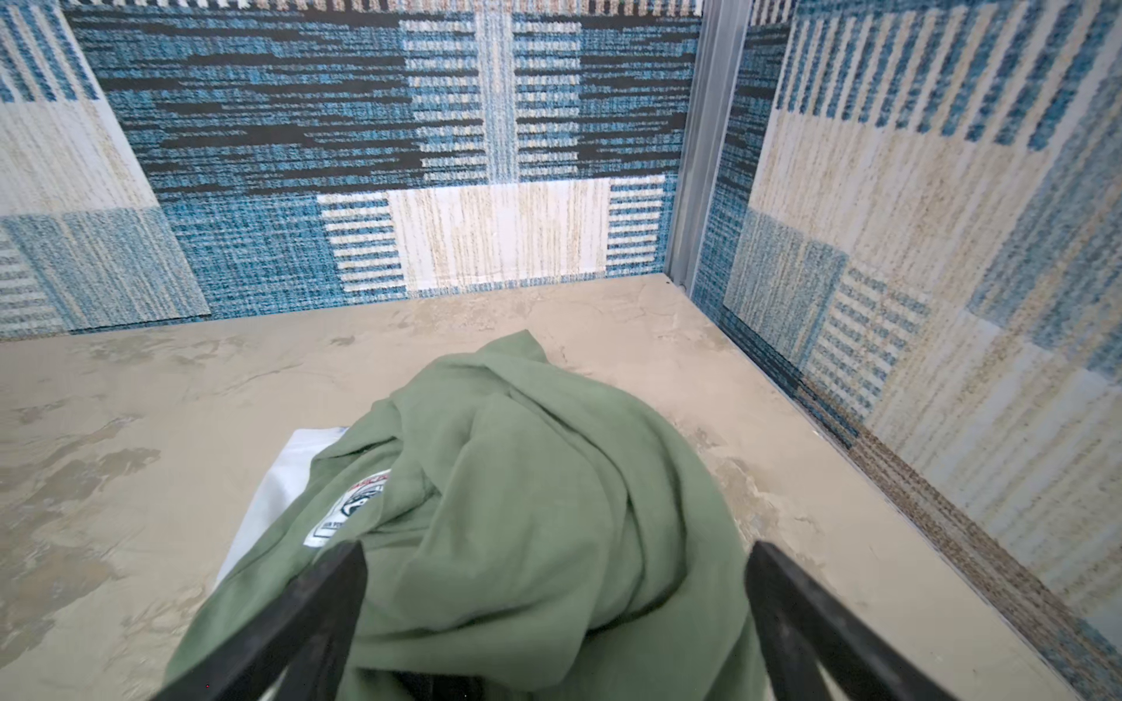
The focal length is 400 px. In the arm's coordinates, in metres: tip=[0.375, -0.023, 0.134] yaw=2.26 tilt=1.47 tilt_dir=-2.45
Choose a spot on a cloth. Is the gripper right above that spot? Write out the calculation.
Cloth: at (485, 604)
Going straight down, the gripper lands: below the image
Gap right in the image ≈ -0.019 m
Gap up in the image ≈ 0.004 m
Image right, in the arm's axes = (cos(yaw), sin(yaw)) = (cos(2.26), sin(2.26)) = (-0.636, 0.772)
Image up, in the arm's axes = (-sin(yaw), cos(yaw)) = (-0.772, -0.636)
Move = gap right × image right + gap up × image up = -0.019 × (-0.636, 0.772) + 0.004 × (-0.772, -0.636) = (0.009, -0.017) m
Target = tip + move = (0.375, -0.023) + (0.009, -0.017) = (0.384, -0.040) m
Distance to move = √(0.009² + (-0.017)²) = 0.019 m
Lined up (within 0.02 m)? 0.019 < 0.02, so yes
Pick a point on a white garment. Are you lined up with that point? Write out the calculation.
White garment: at (282, 485)
Going straight down, the gripper lands: below the image
Gap right in the image ≈ -0.169 m
Gap up in the image ≈ 0.114 m
Image right, in the arm's axes = (cos(yaw), sin(yaw)) = (cos(2.26), sin(2.26)) = (-0.636, 0.772)
Image up, in the arm's axes = (-sin(yaw), cos(yaw)) = (-0.772, -0.636)
Move = gap right × image right + gap up × image up = -0.169 × (-0.636, 0.772) + 0.114 × (-0.772, -0.636) = (0.019, -0.203) m
Target = tip + move = (0.375, -0.023) + (0.019, -0.203) = (0.394, -0.226) m
Distance to move = √(0.019² + (-0.203)²) = 0.204 m
Lined up (within 0.02 m)? 0.204 ≥ 0.02, so no
